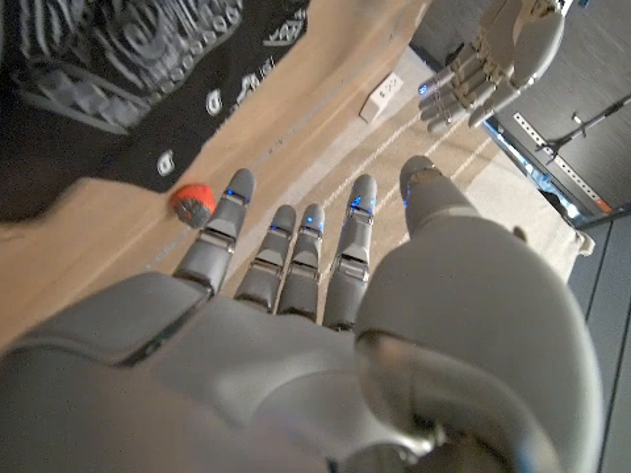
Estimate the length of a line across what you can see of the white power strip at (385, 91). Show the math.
True size ~ 15.4 cm
Endpoints: (363, 117), (399, 77)
Apparent size = sqrt((399 - 363)**2 + (117 - 77)**2) = 54 px
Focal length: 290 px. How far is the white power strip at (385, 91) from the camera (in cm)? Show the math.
Depth = focal length * true size / apparent size = 290 * 15.4 / 54 = 82.7 cm
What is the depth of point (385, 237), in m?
0.782
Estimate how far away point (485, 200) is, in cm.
90.9
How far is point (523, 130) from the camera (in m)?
1.761
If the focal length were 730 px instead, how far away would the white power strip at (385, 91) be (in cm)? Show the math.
Depth = focal length * true size / apparent size = 730 * 15.4 / 54 = 208.2 cm
